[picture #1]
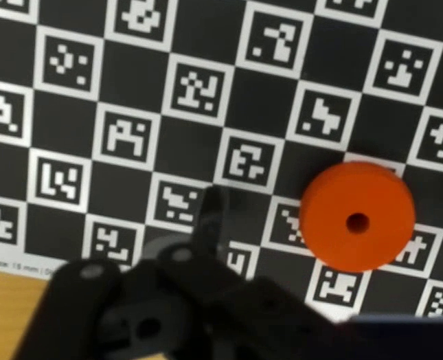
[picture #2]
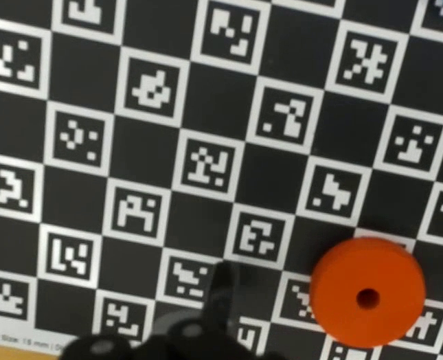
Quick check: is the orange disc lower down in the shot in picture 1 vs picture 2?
no
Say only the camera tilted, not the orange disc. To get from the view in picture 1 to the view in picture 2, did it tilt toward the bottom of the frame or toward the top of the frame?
toward the top of the frame
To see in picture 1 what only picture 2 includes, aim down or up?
up
